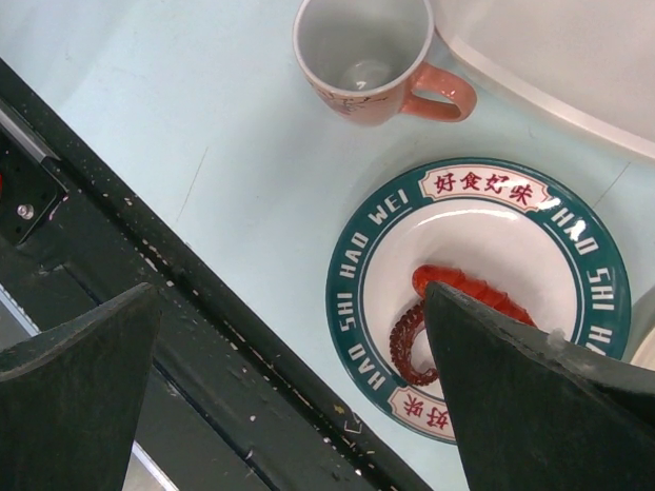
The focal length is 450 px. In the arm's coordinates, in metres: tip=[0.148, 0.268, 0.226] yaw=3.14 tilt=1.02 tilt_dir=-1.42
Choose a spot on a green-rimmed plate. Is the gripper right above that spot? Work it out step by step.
Green-rimmed plate: at (479, 216)
Where the gripper would land: (355, 292)
Gap right in the picture ≈ 0.091 m
Gap up in the picture ≈ 0.056 m
Picture right, in the arm's axes = (cos(yaw), sin(yaw)) = (cos(3.14), sin(3.14)) = (-1.000, 0.002)
Picture up, in the arm's axes = (-sin(yaw), cos(yaw)) = (-0.002, -1.000)
Move = gap right · picture right + gap up · picture up = 0.091 · (-1.000, 0.002) + 0.056 · (-0.002, -1.000) = (-0.091, -0.056) m
New position = tip + move = (0.148, 0.268) + (-0.091, -0.056) = (0.057, 0.212) m
Distance to move = √((-0.091)² + (-0.056)²) = 0.107 m
Lined up (within 0.02 m)? 0.107 ≥ 0.02, so no
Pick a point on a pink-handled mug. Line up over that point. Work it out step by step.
Pink-handled mug: at (364, 24)
Where the gripper would land: (355, 292)
Gap right in the picture ≈ 0.015 m
Gap up in the picture ≈ 0.182 m
Picture right, in the arm's axes = (cos(yaw), sin(yaw)) = (cos(3.14), sin(3.14)) = (-1.000, 0.002)
Picture up, in the arm's axes = (-sin(yaw), cos(yaw)) = (-0.002, -1.000)
Move = gap right · picture right + gap up · picture up = 0.015 · (-1.000, 0.002) + 0.182 · (-0.002, -1.000) = (-0.015, -0.182) m
New position = tip + move = (0.148, 0.268) + (-0.015, -0.182) = (0.133, 0.086) m
Distance to move = √((-0.015)² + (-0.182)²) = 0.183 m
Lined up before the move (within 0.02 m)? 0.183 ≥ 0.02, so no
